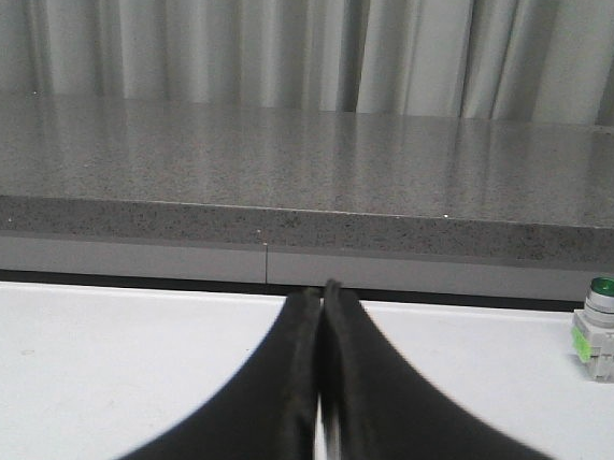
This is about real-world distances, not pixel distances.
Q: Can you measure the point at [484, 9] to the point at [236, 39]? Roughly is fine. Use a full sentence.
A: distance from the point at [484, 9] to the point at [236, 39] is roughly 0.50 m
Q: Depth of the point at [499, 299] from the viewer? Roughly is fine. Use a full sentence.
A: From where the picture was taken, the point at [499, 299] is about 0.55 m away.
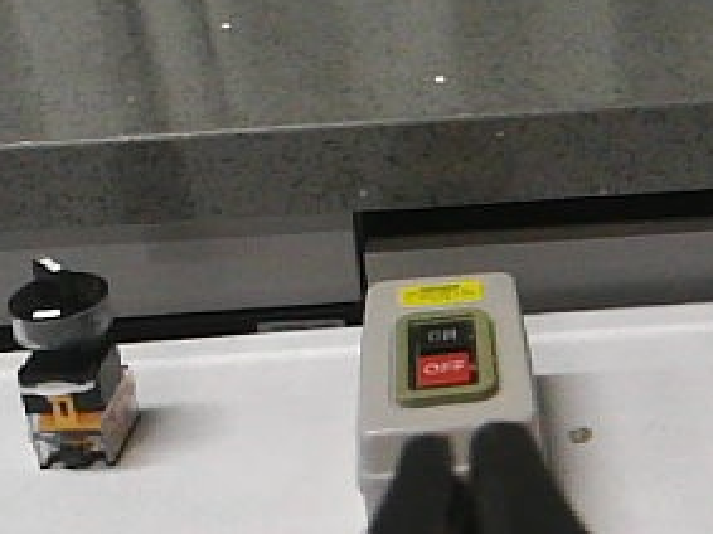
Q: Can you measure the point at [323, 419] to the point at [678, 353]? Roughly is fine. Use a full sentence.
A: distance from the point at [323, 419] to the point at [678, 353] is roughly 0.14 m
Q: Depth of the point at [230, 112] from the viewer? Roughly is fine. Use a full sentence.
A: From where the picture was taken, the point at [230, 112] is about 0.53 m away.
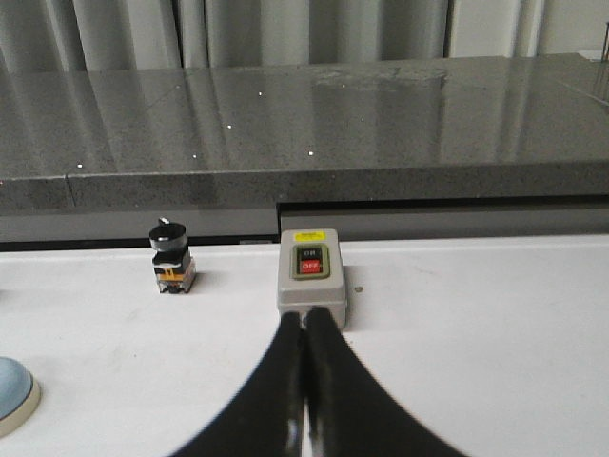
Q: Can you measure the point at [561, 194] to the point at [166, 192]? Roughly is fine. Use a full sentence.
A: distance from the point at [561, 194] to the point at [166, 192] is roughly 0.42 m
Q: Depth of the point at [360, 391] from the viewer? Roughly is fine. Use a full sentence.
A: From where the picture was taken, the point at [360, 391] is about 0.08 m away.
